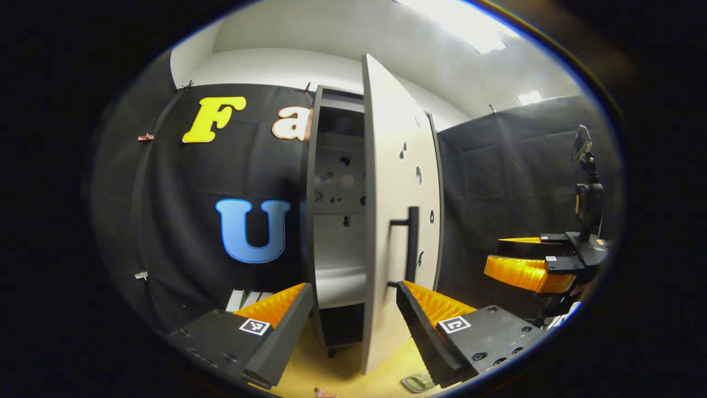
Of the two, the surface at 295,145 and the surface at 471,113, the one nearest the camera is the surface at 295,145.
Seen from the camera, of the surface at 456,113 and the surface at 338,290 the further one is the surface at 456,113.
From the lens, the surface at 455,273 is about 108.8 cm away.
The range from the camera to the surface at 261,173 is 74.3 cm.
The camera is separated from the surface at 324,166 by 68.7 cm.
